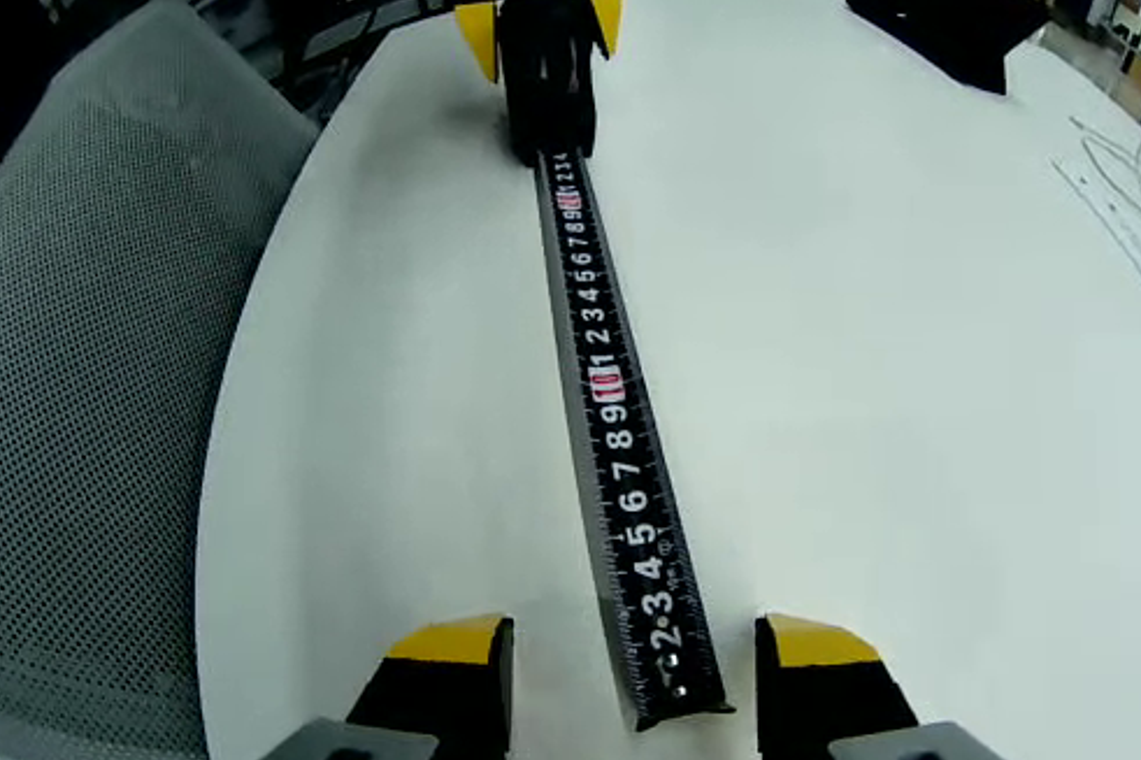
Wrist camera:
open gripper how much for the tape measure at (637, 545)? 26 mm
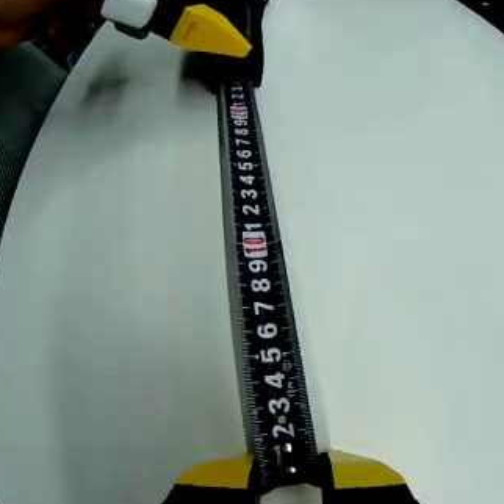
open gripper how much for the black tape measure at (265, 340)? 24 mm
